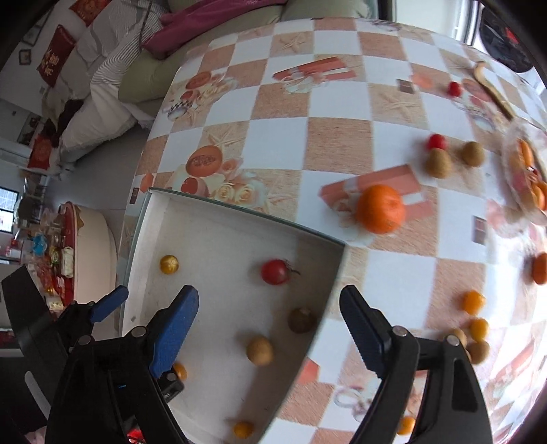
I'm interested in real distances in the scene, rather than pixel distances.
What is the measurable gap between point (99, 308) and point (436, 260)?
32.0cm

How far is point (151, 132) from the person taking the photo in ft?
0.925

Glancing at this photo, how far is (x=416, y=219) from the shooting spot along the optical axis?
14.9 cm

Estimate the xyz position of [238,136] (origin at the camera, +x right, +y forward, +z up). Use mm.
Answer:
(-34, 219, 109)

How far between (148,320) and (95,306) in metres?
0.085

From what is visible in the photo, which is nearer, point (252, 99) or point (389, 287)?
point (389, 287)

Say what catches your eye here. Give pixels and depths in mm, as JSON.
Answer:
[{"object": "red tomato", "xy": [275, 272], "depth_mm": 163}]

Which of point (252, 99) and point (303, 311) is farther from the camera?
point (252, 99)

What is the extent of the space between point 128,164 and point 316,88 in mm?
1474

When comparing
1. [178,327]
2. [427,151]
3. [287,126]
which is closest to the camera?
[178,327]

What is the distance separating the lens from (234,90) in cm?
23.5

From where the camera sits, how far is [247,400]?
0.168 m

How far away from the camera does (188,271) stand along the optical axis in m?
0.210

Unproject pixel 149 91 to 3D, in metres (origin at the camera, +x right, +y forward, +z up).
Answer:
(-0.455, 0.571, 0.540)

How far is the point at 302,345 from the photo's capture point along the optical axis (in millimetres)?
163

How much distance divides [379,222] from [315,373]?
0.469 ft

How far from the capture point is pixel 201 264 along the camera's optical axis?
0.206 metres

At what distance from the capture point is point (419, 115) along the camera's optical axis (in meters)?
0.154
